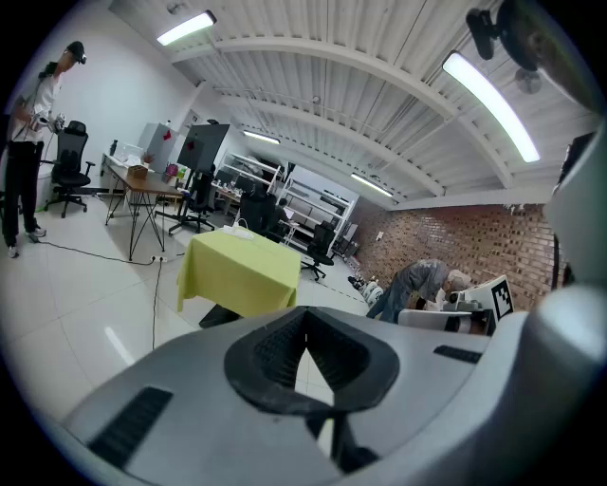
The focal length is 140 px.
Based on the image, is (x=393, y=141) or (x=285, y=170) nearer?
(x=393, y=141)

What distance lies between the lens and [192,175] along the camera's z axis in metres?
1.87

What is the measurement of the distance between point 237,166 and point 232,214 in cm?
177.2

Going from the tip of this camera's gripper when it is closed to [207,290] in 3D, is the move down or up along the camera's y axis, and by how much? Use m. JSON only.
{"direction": "down", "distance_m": 0.255}

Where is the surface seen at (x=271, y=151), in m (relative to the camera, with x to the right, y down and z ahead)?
(-1.055, -2.854, 4.235)

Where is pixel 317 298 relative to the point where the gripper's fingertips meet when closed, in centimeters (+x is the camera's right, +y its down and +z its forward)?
(20.2, 89.6, 203.6)

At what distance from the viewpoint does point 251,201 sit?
5.267 ft

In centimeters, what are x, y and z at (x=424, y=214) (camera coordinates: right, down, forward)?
(265.2, -51.1, 259.2)

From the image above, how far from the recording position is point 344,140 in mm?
2700

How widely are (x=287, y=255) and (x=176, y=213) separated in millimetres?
2844

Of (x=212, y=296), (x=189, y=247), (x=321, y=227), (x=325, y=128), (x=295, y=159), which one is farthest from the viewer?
(x=295, y=159)

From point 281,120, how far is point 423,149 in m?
3.08

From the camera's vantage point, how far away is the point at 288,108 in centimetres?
222.5

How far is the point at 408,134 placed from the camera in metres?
1.61

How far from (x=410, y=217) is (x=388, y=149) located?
5.941 ft

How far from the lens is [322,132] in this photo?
2776mm

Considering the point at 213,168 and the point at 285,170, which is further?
the point at 285,170

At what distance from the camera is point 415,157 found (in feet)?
6.53

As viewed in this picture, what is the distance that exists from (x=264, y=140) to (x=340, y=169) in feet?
8.88

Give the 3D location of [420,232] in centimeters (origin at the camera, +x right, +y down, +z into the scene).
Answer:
(244.6, -12.8, 252.0)

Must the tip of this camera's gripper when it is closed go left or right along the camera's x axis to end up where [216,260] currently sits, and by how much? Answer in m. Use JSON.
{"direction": "left", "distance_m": 0.452}

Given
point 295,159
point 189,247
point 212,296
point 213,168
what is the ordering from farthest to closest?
point 295,159 → point 213,168 → point 212,296 → point 189,247

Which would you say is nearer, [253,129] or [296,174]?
[253,129]

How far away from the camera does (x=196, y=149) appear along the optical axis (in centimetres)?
160.6

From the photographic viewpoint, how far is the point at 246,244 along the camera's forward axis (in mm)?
898

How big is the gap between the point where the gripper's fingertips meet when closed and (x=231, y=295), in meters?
0.77

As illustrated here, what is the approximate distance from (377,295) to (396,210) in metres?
2.74
